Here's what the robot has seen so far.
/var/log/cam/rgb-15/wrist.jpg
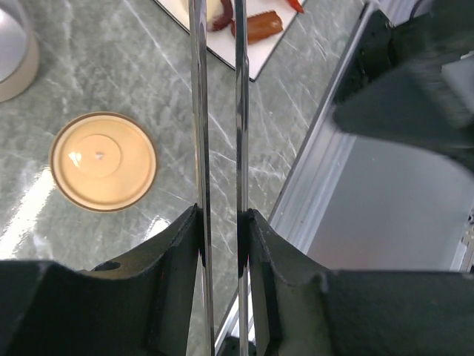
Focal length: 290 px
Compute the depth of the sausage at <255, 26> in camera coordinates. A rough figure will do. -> It's about 0.40 m away.
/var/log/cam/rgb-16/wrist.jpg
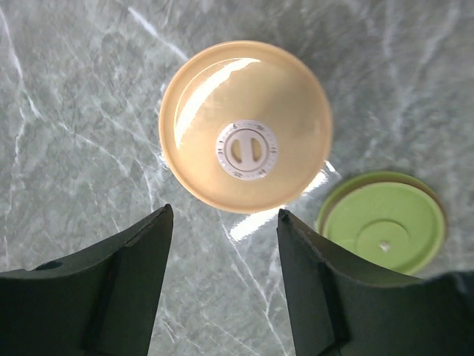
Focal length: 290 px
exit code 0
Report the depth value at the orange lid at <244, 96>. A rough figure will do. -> It's roughly 0.19 m from the lens.
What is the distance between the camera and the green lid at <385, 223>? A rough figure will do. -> The depth is 0.26 m.
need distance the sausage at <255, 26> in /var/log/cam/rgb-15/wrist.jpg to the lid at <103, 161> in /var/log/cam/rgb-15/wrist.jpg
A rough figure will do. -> It comes to 0.27 m.
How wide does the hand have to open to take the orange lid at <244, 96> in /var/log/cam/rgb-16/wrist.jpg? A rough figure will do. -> I'd put it at 0.11 m.
